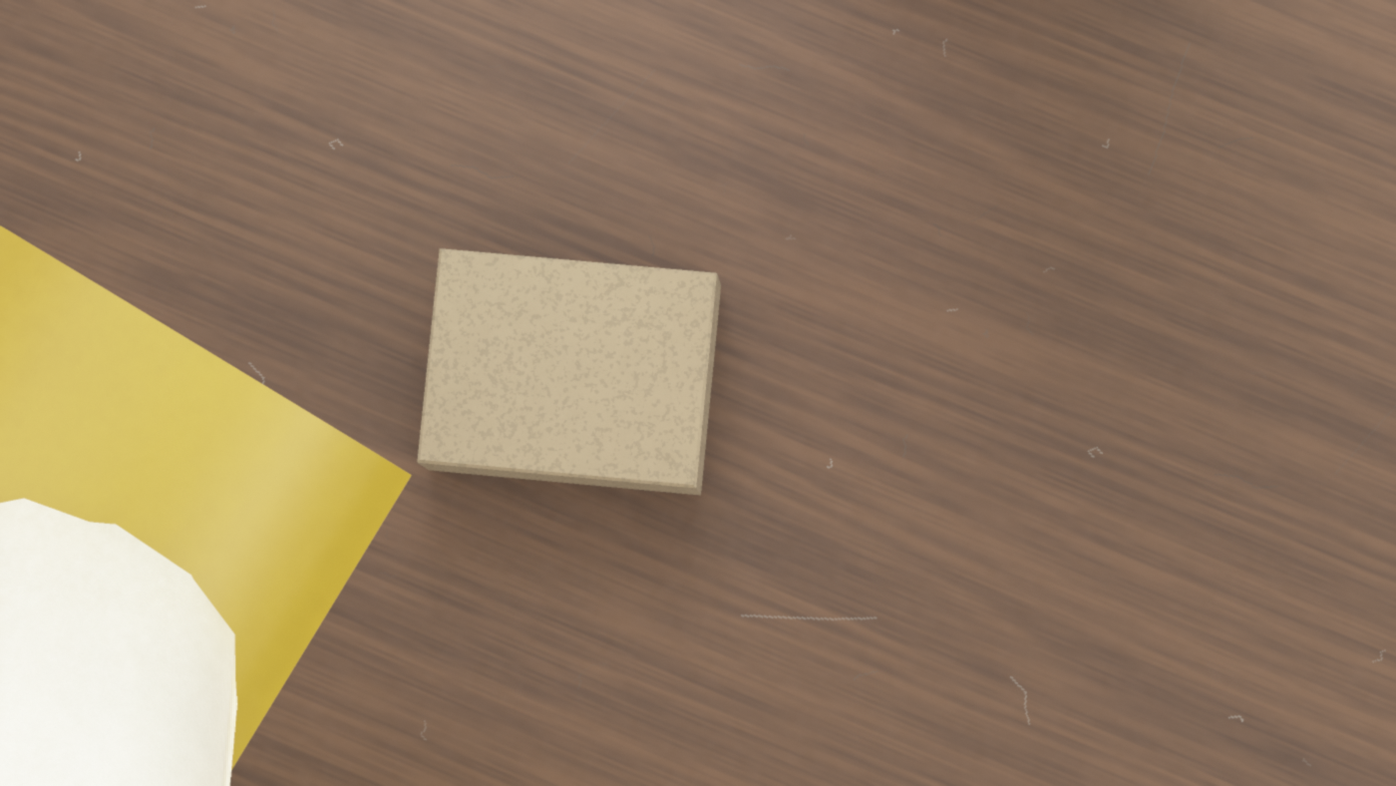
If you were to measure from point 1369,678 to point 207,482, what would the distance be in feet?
1.310

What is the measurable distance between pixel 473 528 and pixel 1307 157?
25.5 cm

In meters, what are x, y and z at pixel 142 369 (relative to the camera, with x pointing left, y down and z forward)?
(0.109, -0.005, 0.703)

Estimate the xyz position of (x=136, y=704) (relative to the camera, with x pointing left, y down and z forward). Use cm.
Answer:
(10.3, 5.7, 66.0)

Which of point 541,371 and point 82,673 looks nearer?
point 82,673

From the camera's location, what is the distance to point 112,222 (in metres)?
1.016

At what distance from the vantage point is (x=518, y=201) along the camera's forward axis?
1011mm

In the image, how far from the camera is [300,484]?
71.8cm

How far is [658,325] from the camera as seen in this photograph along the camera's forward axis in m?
0.978

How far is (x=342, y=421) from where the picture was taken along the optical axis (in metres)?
1.007

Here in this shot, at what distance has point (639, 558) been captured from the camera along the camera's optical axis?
998 millimetres

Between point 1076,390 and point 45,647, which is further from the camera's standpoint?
point 1076,390

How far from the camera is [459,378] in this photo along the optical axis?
98.0 centimetres

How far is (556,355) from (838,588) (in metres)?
0.102

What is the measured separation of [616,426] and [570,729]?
8.7cm

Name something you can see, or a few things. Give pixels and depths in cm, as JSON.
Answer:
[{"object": "box", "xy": [569, 371], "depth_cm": 97.8}]

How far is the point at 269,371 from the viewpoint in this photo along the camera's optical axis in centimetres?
100.9
